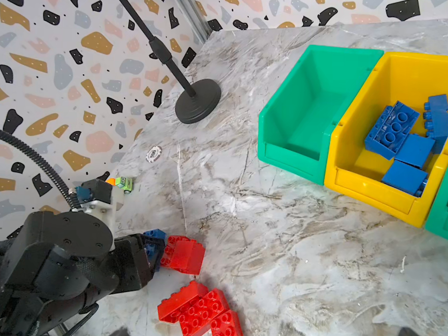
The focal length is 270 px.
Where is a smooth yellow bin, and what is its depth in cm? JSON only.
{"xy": [408, 77], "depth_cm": 34.9}
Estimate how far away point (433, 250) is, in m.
0.295
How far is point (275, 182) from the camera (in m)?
0.425
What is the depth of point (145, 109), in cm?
72.5
